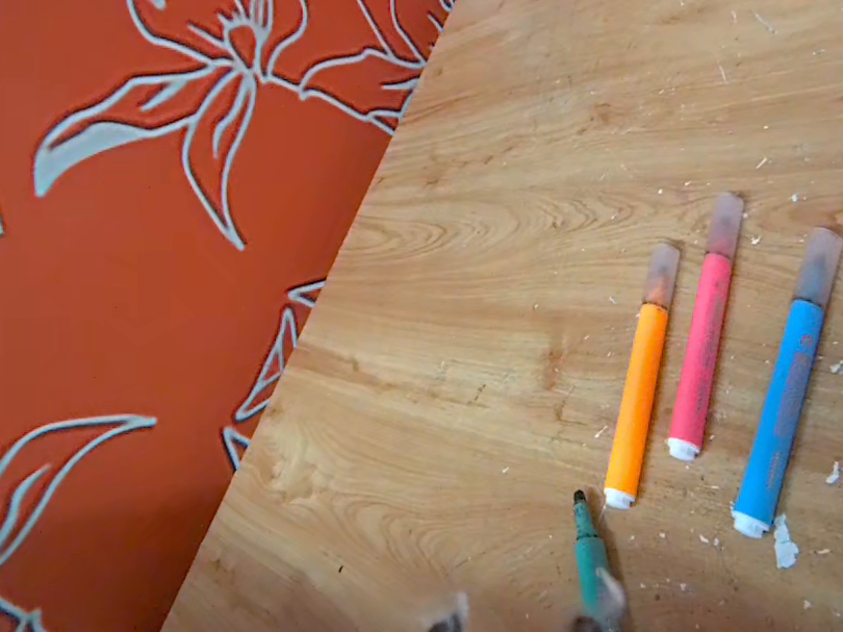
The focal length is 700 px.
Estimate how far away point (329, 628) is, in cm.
44.2
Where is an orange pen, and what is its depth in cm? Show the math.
Location: (652, 325)
Edge pixels: (616, 507), (669, 245)
Size in the image = sqrt((669 - 616)^2 + (507 - 245)^2) = 267 px
Real size ≈ 13.7 cm
Depth = focal length * real size / size in the image = 700 * 13.7 / 267 = 35.9 cm
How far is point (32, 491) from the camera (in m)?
0.55
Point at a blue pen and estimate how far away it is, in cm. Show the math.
Location: (756, 503)
Edge pixels: (747, 535), (830, 231)
Size in the image = sqrt((830 - 747)^2 + (535 - 231)^2) = 315 px
Real size ≈ 13.4 cm
Depth = focal length * real size / size in the image = 700 * 13.4 / 315 = 29.8 cm
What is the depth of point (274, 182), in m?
0.69
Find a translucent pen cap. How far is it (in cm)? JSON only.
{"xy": [824, 247], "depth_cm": 32.6}
